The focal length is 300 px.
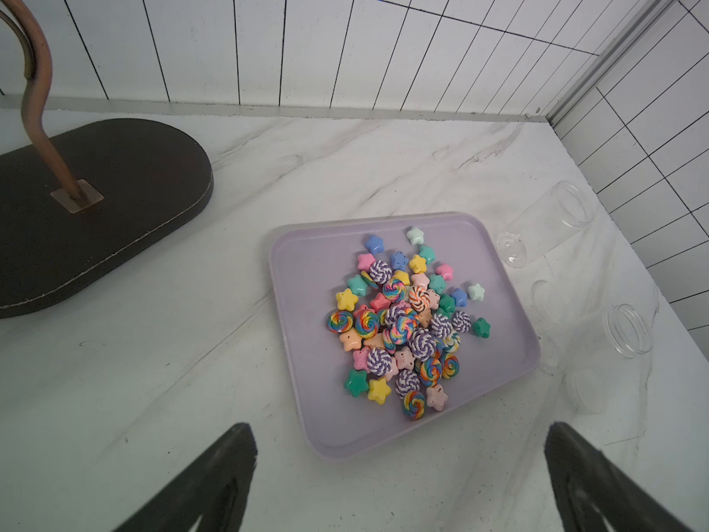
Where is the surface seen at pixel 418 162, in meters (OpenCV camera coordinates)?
(0.103, -0.152, 0.462)

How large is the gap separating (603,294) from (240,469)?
0.598 m

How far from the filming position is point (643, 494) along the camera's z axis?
0.058 m

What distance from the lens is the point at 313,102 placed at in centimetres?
45.1

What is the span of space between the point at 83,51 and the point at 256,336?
0.306m

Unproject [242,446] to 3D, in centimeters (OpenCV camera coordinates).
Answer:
(-3.2, 4.9, 9.2)

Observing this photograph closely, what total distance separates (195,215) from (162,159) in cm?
5.7

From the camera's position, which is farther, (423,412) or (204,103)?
(204,103)

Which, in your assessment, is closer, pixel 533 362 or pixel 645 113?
pixel 533 362

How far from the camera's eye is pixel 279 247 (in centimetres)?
32.8

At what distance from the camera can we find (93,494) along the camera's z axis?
22.1cm

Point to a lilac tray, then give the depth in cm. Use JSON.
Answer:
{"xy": [313, 275], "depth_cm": 32.4}

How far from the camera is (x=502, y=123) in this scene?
594 millimetres

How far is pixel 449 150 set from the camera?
501 millimetres

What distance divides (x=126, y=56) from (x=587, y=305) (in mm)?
671

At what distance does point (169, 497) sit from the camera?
0.226 feet

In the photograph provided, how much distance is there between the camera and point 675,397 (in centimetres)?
41.4

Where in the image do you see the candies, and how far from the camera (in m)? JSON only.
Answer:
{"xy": [406, 322], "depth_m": 0.301}

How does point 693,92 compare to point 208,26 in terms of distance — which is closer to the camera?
point 208,26
